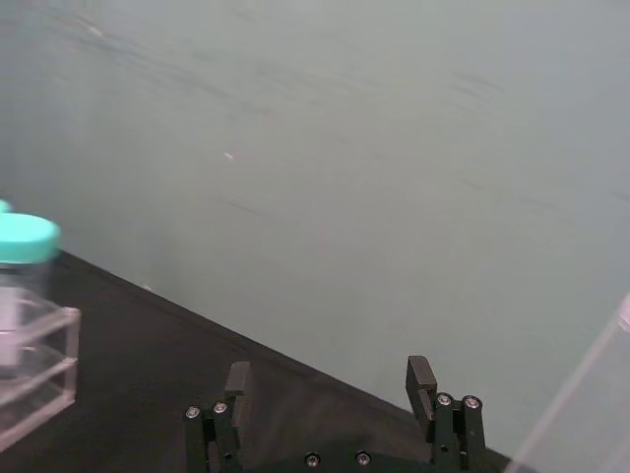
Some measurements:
Question: For this image, determine the depth of pixel (153, 154). [metres]
Answer: approx. 0.764 m

Question: How far into the scene is pixel (533, 425), counting from the camera? [metres]
Answer: approx. 0.692 m

Question: What's the range from the camera to pixel (512, 73)? [metres]
Answer: approx. 0.536 m

Question: Need to know if pixel (522, 397) is further from the camera than pixel (493, 163).
Answer: yep

Question: Looking at this photo, what's the depth of pixel (382, 214)? [metres]
Answer: approx. 0.659 m

Question: Please give distance of pixel (382, 214) from pixel (153, 154). [metres]
Answer: approx. 0.464 m

Question: If you measured straight from pixel (512, 73) to pixel (522, 397) with a ruler, what would you get? [metres]
Answer: approx. 0.541 m

